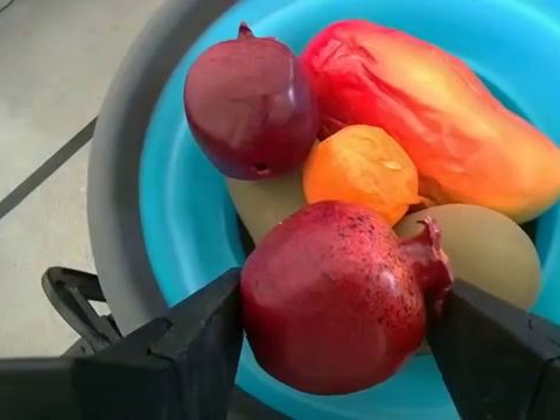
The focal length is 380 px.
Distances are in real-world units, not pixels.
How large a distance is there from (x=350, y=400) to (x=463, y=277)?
50 millimetres

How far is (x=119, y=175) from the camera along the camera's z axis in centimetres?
13.6

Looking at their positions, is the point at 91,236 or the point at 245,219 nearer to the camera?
the point at 91,236

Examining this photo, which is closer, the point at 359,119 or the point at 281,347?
the point at 281,347

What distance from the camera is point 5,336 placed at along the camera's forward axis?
136.0 cm

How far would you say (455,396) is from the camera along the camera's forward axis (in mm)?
84

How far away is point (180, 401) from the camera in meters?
0.062

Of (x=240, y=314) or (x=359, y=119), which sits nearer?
(x=240, y=314)

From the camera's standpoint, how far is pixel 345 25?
0.151 metres

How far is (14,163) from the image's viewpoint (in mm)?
1634

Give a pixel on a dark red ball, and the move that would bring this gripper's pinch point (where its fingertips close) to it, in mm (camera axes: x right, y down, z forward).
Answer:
(335, 296), offset (-2, -1, -26)

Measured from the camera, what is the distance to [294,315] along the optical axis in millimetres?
84

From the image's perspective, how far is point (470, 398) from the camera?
3.04 inches

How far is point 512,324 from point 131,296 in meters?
0.101

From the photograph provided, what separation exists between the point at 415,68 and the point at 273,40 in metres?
0.053

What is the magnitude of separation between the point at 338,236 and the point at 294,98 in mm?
52

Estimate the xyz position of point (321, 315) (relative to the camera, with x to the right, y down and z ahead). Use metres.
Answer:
(0.009, 0.023, 0.083)

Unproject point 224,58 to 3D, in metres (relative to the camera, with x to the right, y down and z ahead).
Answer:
(-0.017, -0.047, 0.120)
